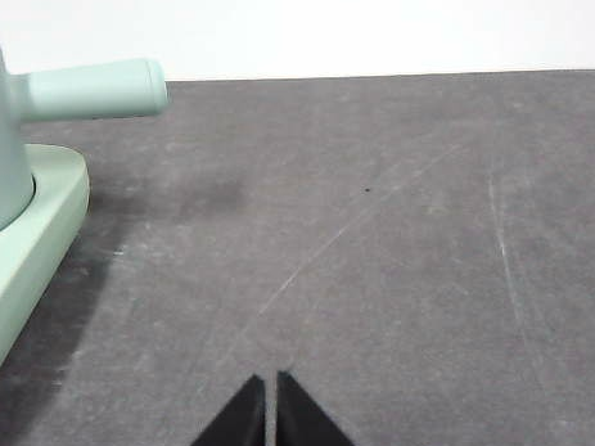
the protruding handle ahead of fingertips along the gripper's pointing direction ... 8.8 inches
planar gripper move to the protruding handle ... left by 3.8 inches, then up by 1.7 inches
